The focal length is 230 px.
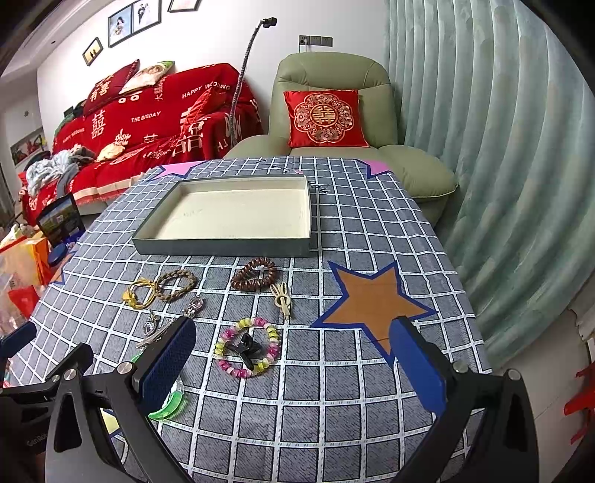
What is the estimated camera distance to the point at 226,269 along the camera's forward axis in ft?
0.999

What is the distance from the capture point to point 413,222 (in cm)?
38.6

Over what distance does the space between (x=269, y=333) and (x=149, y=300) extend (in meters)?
0.172

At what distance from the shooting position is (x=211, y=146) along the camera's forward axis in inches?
36.73

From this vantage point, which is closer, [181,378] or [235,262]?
[181,378]

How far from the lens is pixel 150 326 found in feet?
0.761

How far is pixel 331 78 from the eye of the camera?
1.030m

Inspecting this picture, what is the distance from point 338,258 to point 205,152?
3.026 feet

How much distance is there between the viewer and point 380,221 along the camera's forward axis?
0.392 metres

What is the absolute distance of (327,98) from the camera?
3.245 feet

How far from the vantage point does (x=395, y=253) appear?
330 mm

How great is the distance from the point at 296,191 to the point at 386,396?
0.402 meters

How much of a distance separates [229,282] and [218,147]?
886mm

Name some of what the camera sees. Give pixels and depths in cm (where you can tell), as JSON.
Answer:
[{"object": "cream hair pin", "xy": [283, 299], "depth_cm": 26.6}, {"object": "curtain", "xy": [502, 149]}, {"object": "empty grey tray", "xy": [223, 248], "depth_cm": 31.1}, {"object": "black clip", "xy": [247, 351], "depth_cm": 20.8}, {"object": "green armchair", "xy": [378, 114], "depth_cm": 106.4}, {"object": "dark bead bracelet", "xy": [254, 279]}]

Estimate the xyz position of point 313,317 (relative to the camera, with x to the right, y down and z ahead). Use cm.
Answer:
(2.5, 7.1, 25.1)

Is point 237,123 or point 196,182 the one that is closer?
point 196,182

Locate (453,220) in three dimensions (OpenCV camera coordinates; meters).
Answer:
(0.691, -0.146, 0.793)

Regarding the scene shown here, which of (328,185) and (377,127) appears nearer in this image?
(328,185)
